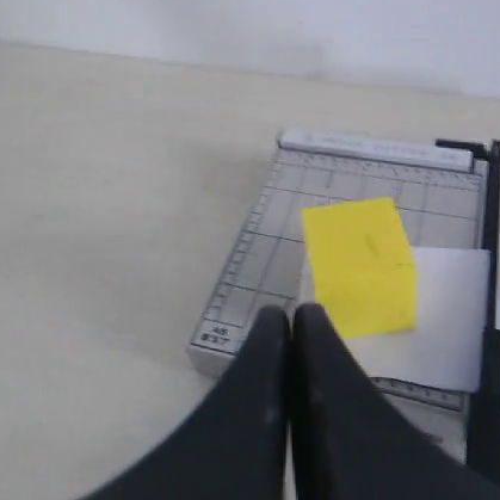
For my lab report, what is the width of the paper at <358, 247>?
Roughly 5.8 centimetres
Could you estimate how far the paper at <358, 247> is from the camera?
Roughly 35.4 centimetres
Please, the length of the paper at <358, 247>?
Roughly 8.4 centimetres
